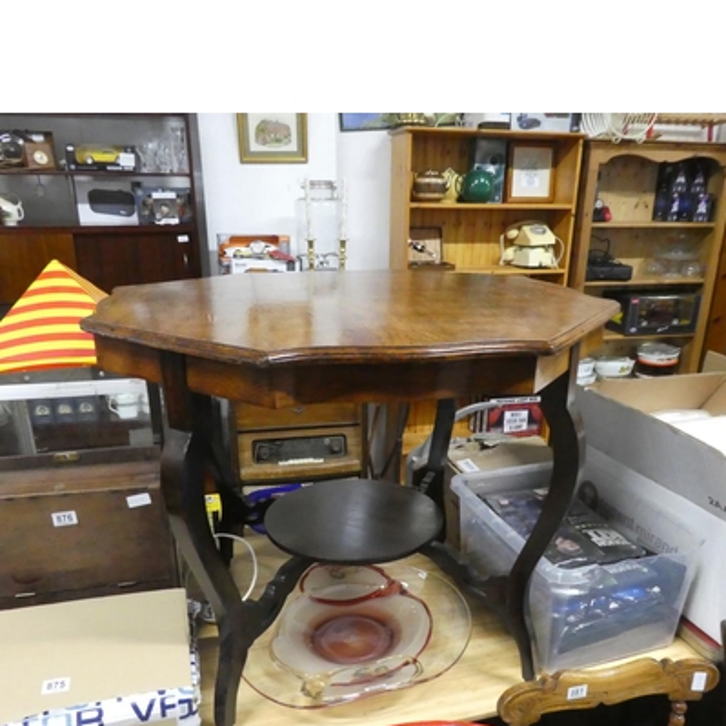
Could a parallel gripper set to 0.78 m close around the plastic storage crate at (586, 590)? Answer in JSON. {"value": true}
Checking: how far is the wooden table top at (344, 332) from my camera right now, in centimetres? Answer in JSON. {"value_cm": 127.0}
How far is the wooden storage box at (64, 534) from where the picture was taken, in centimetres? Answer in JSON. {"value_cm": 158.6}
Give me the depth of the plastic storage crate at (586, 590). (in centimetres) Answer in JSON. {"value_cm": 158.7}
